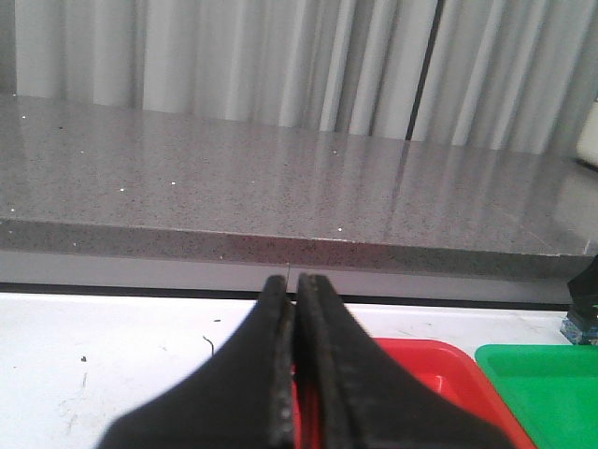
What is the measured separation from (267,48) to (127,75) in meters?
0.344

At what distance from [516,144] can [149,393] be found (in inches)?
48.73

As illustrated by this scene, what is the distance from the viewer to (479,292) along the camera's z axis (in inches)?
25.72

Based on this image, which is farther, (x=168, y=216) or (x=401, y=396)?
(x=168, y=216)

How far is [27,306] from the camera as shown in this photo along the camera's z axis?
1.735ft

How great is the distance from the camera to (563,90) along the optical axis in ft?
4.120

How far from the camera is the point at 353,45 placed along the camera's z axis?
117.1cm

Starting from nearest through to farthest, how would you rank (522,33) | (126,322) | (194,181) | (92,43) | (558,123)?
(126,322), (194,181), (92,43), (522,33), (558,123)

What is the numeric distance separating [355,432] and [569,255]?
2.256 feet

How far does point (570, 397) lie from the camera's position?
19.88 inches

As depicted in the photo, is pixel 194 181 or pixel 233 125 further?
pixel 233 125

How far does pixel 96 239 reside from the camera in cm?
54.0

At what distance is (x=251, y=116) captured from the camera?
119.0 centimetres

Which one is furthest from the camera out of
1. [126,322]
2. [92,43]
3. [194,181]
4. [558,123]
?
[558,123]

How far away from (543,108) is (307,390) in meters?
1.420

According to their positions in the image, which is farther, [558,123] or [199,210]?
[558,123]

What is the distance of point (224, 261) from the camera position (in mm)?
575

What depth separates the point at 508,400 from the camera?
0.445 metres

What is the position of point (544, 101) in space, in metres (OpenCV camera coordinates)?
(0.684, -0.286, 1.294)

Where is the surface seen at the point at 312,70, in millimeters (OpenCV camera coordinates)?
(32, -340, 1175)

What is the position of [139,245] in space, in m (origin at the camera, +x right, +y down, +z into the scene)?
(-0.192, 0.050, 0.550)

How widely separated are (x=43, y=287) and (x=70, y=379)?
0.170m

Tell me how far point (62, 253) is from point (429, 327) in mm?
462
